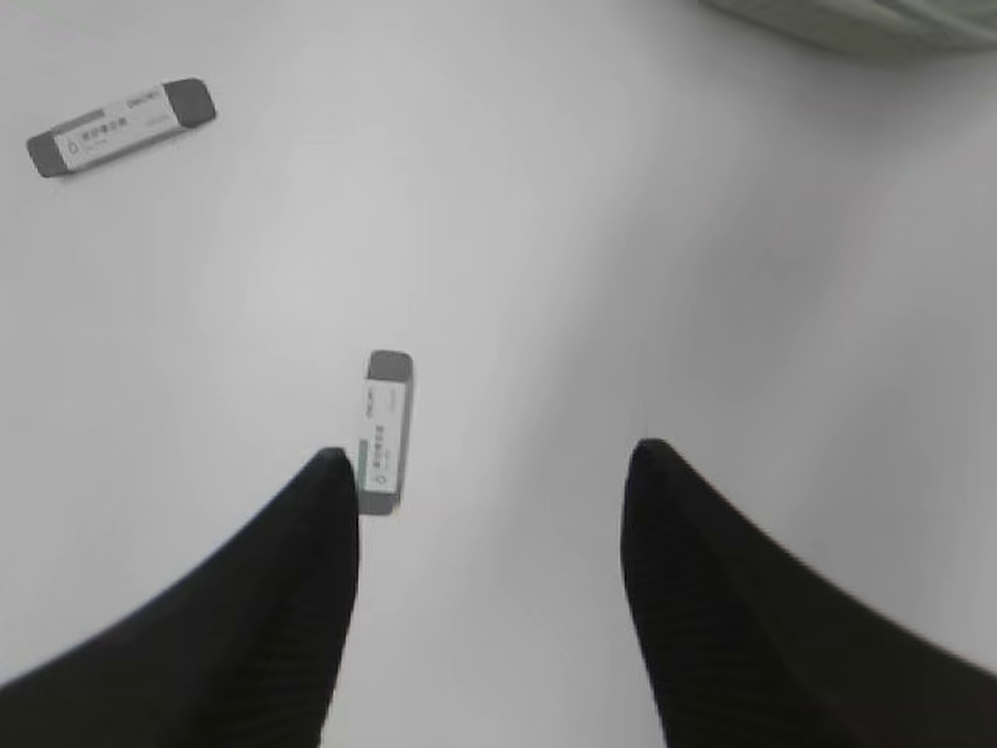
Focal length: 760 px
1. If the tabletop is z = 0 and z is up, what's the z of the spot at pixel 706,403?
0.0 inches
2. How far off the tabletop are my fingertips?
6.8 inches
